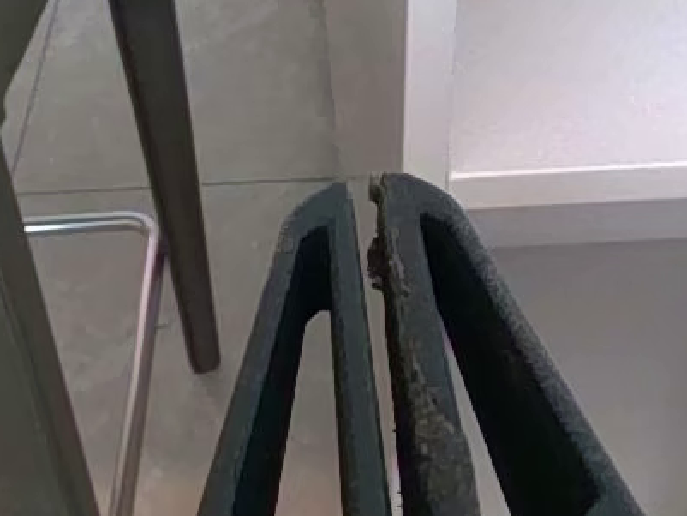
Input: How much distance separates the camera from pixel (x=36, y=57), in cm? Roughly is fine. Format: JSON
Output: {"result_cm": 136}
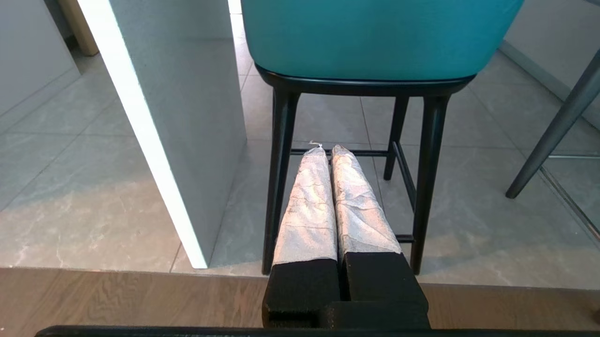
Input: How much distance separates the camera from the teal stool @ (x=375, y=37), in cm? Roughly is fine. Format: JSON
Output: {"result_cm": 39}
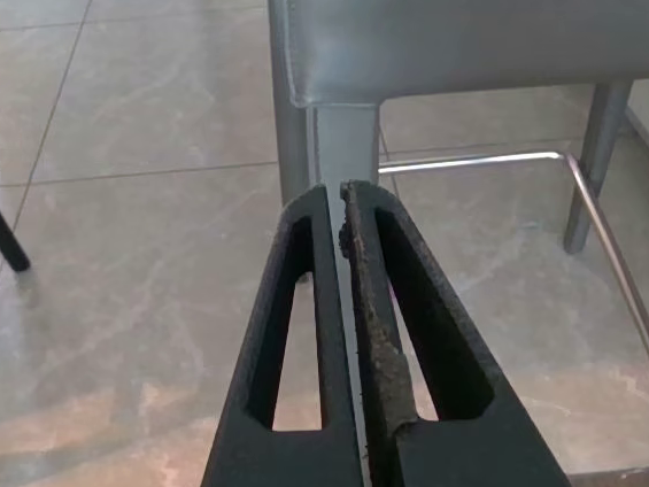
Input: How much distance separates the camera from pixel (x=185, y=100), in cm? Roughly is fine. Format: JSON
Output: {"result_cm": 139}
